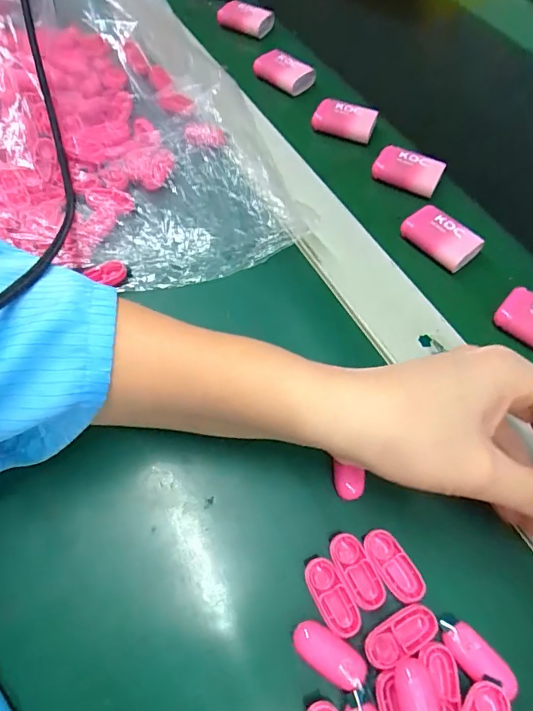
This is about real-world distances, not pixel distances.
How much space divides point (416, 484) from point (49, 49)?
17.88 inches

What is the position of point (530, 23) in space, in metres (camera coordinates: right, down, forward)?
(0.311, -0.391, 0.554)

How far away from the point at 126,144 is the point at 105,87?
8.2cm

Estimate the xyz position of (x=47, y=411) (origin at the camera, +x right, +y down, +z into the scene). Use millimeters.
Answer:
(-93, 24, 200)

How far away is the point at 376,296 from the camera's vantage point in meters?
0.303

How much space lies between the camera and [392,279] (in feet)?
0.987

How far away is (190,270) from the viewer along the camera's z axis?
1.037ft

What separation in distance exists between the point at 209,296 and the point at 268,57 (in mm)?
267

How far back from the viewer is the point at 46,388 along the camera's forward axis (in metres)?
0.199

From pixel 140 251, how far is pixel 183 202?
4.6 cm

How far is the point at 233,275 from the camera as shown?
31.6 centimetres

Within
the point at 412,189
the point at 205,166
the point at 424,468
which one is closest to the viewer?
the point at 424,468

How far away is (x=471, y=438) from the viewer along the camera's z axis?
7.04 inches

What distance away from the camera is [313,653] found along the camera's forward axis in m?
0.204

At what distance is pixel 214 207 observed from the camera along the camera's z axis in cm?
33.0

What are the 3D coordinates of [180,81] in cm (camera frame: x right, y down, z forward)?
(-6.1, -19.4, 33.4)

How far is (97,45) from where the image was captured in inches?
15.78

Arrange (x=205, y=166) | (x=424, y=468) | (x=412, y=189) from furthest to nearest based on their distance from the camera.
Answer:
(x=412, y=189)
(x=205, y=166)
(x=424, y=468)

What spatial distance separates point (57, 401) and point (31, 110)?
0.853 feet

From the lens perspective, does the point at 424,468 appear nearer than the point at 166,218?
Yes

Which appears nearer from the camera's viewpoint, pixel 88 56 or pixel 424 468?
pixel 424 468

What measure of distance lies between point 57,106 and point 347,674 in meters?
0.403
